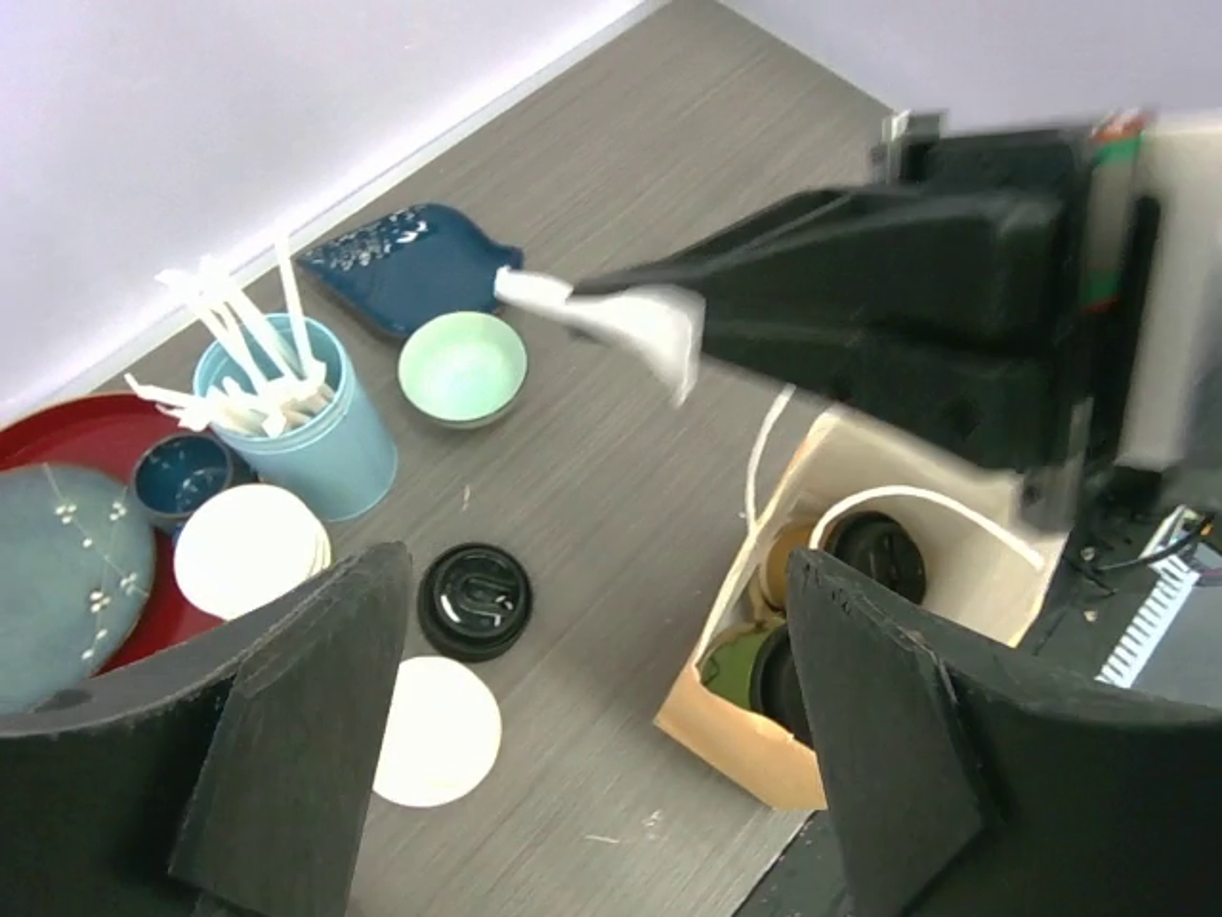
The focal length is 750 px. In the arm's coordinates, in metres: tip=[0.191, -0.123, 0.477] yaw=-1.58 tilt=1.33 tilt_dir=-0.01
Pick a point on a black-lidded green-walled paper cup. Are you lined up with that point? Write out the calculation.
Black-lidded green-walled paper cup: at (736, 660)
Spot straight below the gripper: (602, 756)
Offset right in the picture ~ 0.086 m
Offset up in the picture ~ 0.047 m
Picture right, in the arm's axes = (cos(yaw), sin(yaw)) = (cos(-1.58), sin(-1.58)) = (-0.009, -1.000)
Picture up, in the arm's axes = (-sin(yaw), cos(yaw)) = (1.000, -0.009)
Move = offset right * picture right + offset up * picture up = 0.086 * (-0.009, -1.000) + 0.047 * (1.000, -0.009) = (0.046, -0.086) m
Target = tip + move = (0.191, -0.123) + (0.046, -0.086) = (0.237, -0.209) m
Distance to move = sqrt(0.046**2 + (-0.086)**2) = 0.098 m
Lined up (within 0.02 m)? 0.098 >= 0.02, so no
